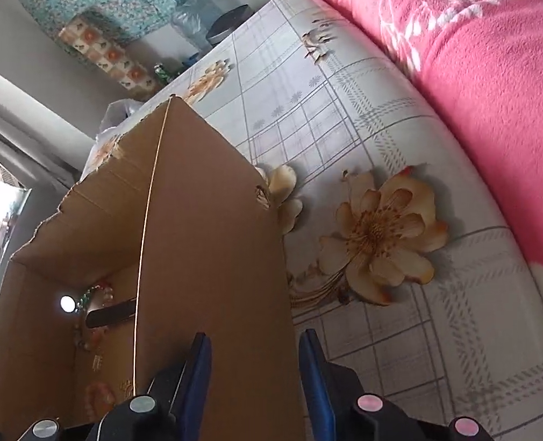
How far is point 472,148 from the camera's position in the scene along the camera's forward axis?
0.183m

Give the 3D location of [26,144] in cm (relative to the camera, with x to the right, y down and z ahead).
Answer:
(-135.8, -48.0, 145.2)

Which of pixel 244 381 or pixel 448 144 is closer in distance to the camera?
pixel 244 381

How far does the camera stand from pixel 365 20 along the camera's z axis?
315 mm

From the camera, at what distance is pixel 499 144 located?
0.159 meters

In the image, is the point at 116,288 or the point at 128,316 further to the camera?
the point at 116,288

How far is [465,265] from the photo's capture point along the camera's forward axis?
0.468ft

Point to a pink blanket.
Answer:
(523, 85)

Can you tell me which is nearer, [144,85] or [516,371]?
[516,371]

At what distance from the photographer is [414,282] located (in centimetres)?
15.6

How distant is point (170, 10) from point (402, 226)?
203.4 centimetres

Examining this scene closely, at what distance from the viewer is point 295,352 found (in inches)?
7.22

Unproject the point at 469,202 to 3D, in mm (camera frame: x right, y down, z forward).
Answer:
(108, -13, 158)

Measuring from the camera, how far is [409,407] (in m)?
0.129

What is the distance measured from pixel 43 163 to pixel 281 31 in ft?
5.765

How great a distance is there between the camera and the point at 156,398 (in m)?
0.075

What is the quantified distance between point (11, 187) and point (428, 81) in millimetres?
1912

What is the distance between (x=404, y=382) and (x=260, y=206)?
14.3 centimetres
